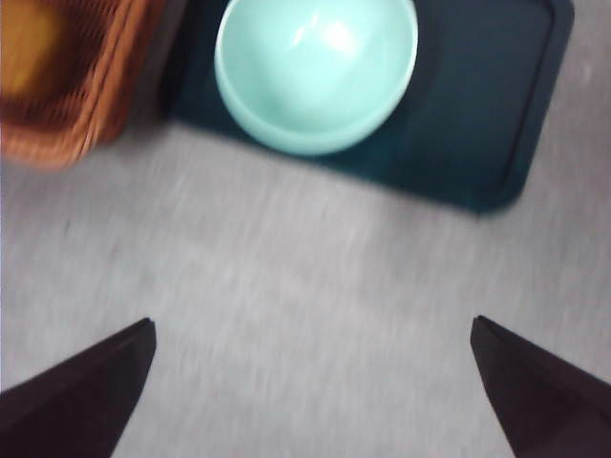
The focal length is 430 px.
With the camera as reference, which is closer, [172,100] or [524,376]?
[524,376]

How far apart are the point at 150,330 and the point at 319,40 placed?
24.8cm

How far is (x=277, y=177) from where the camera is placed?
31.1 cm

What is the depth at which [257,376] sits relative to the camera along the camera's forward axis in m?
0.298

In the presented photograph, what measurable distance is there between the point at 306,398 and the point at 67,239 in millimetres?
214

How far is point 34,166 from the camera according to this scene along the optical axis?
1.108 ft

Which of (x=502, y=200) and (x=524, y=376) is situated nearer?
(x=524, y=376)

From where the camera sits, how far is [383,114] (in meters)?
0.246

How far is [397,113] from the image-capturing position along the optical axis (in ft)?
0.989

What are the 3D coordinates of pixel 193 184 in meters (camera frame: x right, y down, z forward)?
(-0.089, -0.032, 0.319)

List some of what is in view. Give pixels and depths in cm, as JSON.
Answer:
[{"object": "mint-green bowl", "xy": [317, 70], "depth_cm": 30.7}, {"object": "black plate", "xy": [496, 125], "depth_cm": 28.9}]

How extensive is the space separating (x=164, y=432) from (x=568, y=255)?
0.297 m

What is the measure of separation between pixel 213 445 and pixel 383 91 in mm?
262

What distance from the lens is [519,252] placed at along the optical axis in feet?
0.928

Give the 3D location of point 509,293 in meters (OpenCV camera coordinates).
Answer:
(0.127, 0.043, 0.281)

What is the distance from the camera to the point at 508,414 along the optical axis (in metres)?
0.104

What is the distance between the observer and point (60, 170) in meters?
0.334

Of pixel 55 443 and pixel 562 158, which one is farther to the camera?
pixel 562 158
